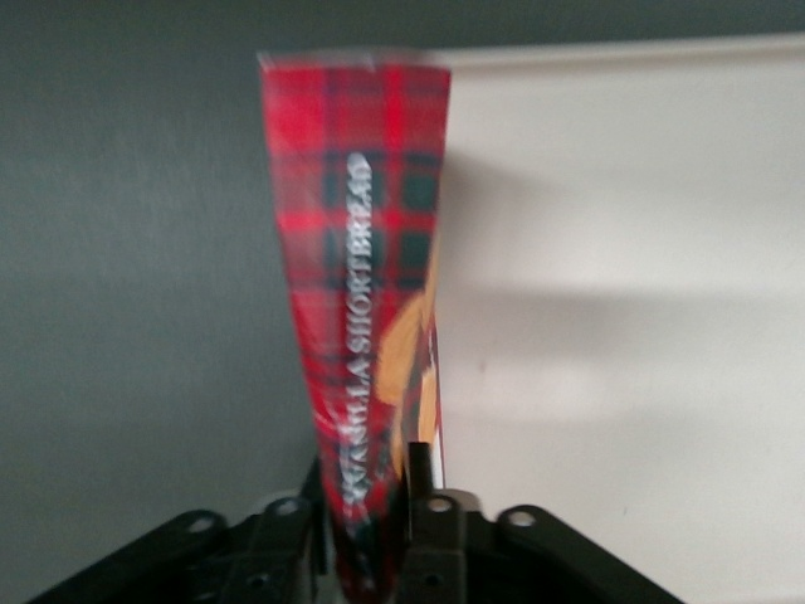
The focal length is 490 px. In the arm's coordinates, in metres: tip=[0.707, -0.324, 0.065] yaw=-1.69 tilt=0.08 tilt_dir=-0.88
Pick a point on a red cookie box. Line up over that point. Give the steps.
Red cookie box: pixel (359, 290)
Going straight down, the gripper lands at: (369, 464)
Gap right in the picture ≈ -0.001 m
Gap up in the picture ≈ 0.063 m
Picture right, in the arm's axes = (cos(yaw), sin(yaw)) = (cos(-1.69), sin(-1.69)) = (-0.119, -0.993)
Picture up, in the arm's axes = (-sin(yaw), cos(yaw)) = (0.993, -0.119)
Move = gap right × picture right + gap up × picture up = -0.001 × (-0.119, -0.993) + 0.063 × (0.993, -0.119) = (0.063, -0.007) m
New position = tip + move = (0.707, -0.324) + (0.063, -0.007) = (0.770, -0.331) m
Length of the move = √(0.063² + (-0.007)²) = 0.063 m
Lined up before the move (within 0.02 m)? 0.063 ≥ 0.02, so no
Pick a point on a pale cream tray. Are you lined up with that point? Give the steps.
Pale cream tray: pixel (629, 252)
Going straight down, the gripper lands at: (369, 464)
Gap right in the picture ≈ 0.121 m
Gap up in the picture ≈ 0.070 m
Picture right, in the arm's axes = (cos(yaw), sin(yaw)) = (cos(-1.69), sin(-1.69)) = (-0.119, -0.993)
Picture up, in the arm's axes = (-sin(yaw), cos(yaw)) = (0.993, -0.119)
Move = gap right × picture right + gap up × picture up = 0.121 × (-0.119, -0.993) + 0.070 × (0.993, -0.119) = (0.055, -0.128) m
New position = tip + move = (0.707, -0.324) + (0.055, -0.128) = (0.762, -0.452) m
Length of the move = √(0.055² + (-0.128)²) = 0.139 m
Lined up (within 0.02 m)? 0.139 ≥ 0.02, so no
